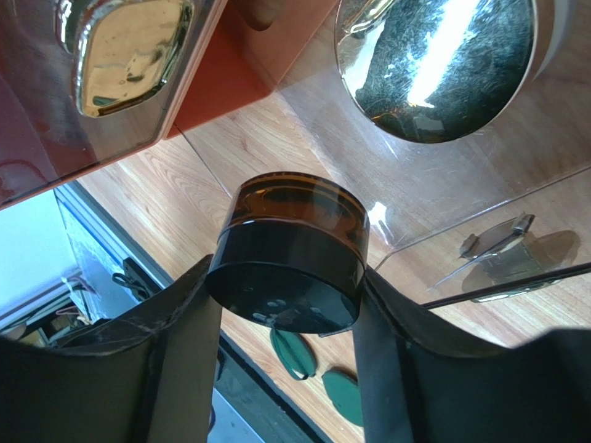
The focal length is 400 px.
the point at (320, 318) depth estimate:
12 cm
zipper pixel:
Zipper not visible
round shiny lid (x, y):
(439, 64)
